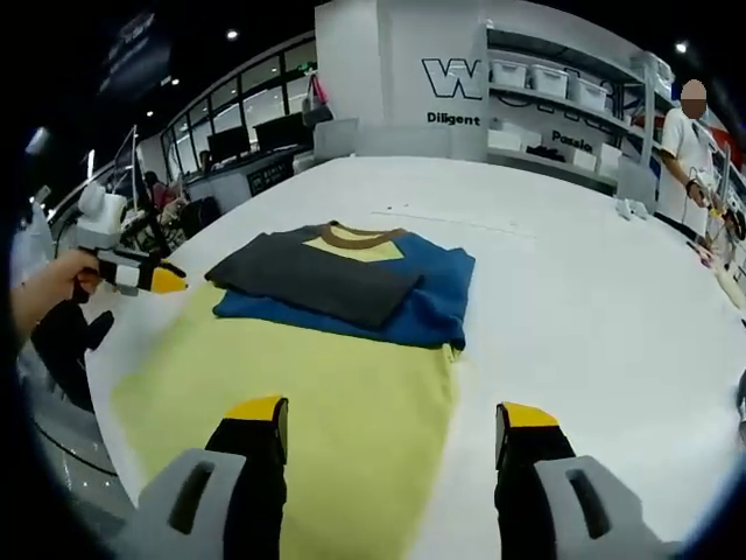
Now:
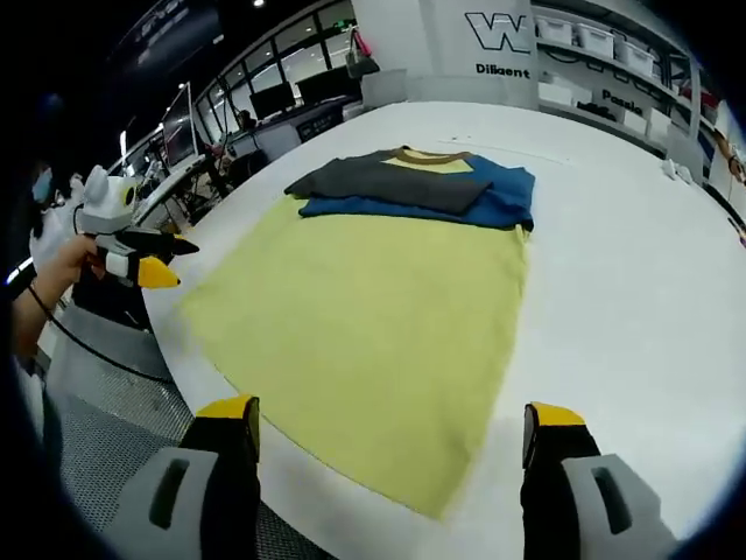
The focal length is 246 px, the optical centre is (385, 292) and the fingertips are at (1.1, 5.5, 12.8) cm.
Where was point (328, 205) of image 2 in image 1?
[241, 305]
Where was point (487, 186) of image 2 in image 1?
[415, 282]
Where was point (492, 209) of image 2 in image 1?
[417, 320]
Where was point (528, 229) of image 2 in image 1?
[459, 348]
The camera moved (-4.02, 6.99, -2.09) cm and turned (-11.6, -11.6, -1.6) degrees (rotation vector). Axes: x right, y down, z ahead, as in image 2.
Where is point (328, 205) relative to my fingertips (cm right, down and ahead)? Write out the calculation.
In image 1: (241, 305)
Lens distortion: too large to triangulate
Depth ~ 29.9 cm
Right of the camera ~ -7.5 cm
Down from the camera ~ -11.2 cm
Offset = (right, down, depth) - fingertips = (-7.5, -11.2, 29.9) - (1.1, 5.5, 12.8) = (-8.6, -16.7, 17.1) cm
Between the fingers? no
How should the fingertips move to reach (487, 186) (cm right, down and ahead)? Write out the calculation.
In image 1: (415, 282)
Lens distortion: too large to triangulate
Depth ~ 25.8 cm
Right of the camera ~ 12.3 cm
Down from the camera ~ -12.8 cm
Offset = (right, down, depth) - fingertips = (12.3, -12.8, 25.8) - (1.1, 5.5, 12.8) = (11.2, -18.3, 13.0) cm
Between the fingers? no
